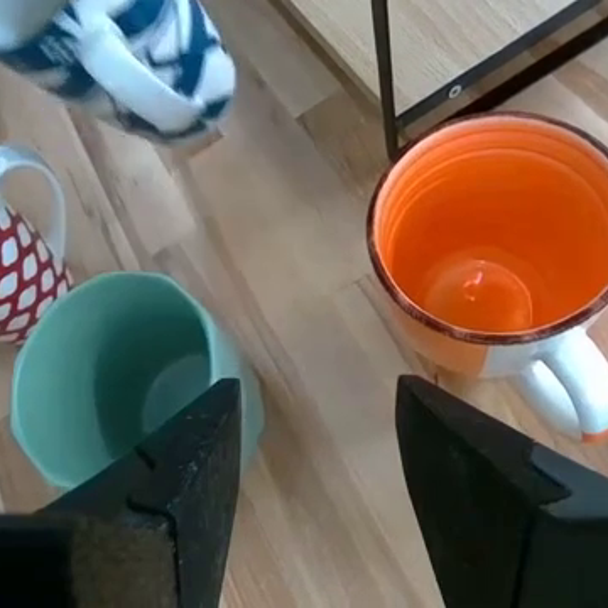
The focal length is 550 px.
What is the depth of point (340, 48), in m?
0.30
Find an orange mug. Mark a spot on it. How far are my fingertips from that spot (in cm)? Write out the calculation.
Where the fingertips would meet: pixel (324, 398), depth ≈ 10.9 cm
Orange mug: pixel (505, 254), depth ≈ 25.9 cm
Forward = object depth - fingertip depth = 25.9 - 10.9 = 15.0 cm
Right of the fingertips ≈ 10.1 cm
Down from the fingertips ≈ -4.3 cm
Straight-line distance = √(forward² + right² + down²) = √(15.0² + 10.1² + (-4.3)²) = 18.6 cm
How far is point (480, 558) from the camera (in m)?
0.07
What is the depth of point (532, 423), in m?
0.26
